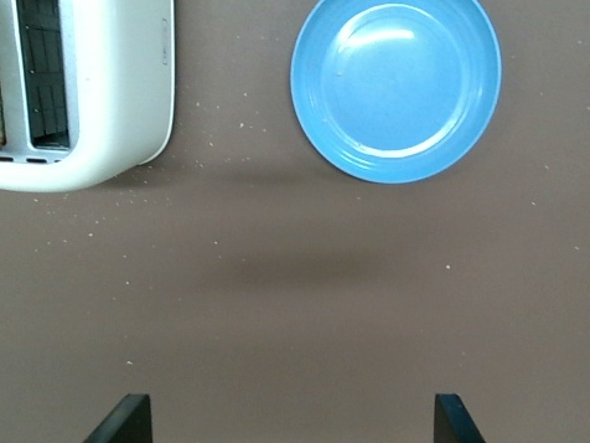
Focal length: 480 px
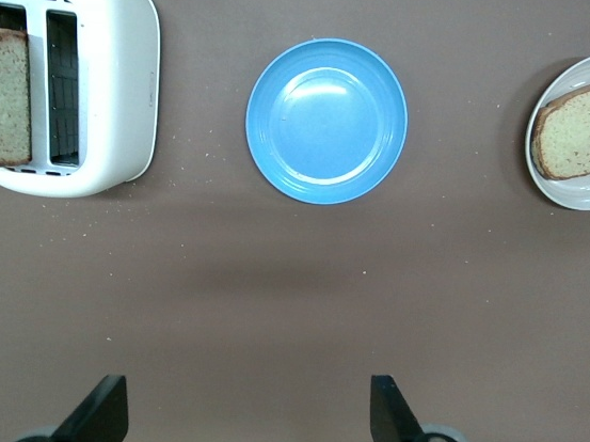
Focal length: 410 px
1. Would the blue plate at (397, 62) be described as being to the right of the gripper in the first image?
Yes
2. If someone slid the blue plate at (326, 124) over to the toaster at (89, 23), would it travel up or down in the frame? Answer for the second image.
Up
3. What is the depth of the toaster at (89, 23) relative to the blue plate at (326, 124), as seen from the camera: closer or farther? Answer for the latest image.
Closer
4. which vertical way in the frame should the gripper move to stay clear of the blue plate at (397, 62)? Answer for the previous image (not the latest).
Down
